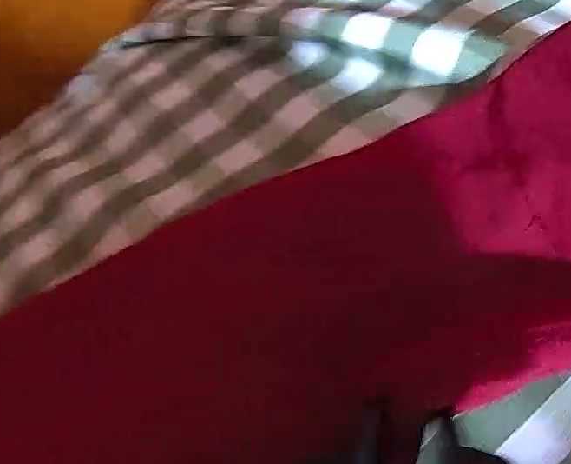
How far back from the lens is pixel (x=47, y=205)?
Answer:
23.5 centimetres
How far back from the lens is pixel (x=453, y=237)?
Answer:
14.9 centimetres
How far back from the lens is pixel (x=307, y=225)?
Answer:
16.6 centimetres
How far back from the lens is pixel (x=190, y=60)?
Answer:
26.1 centimetres
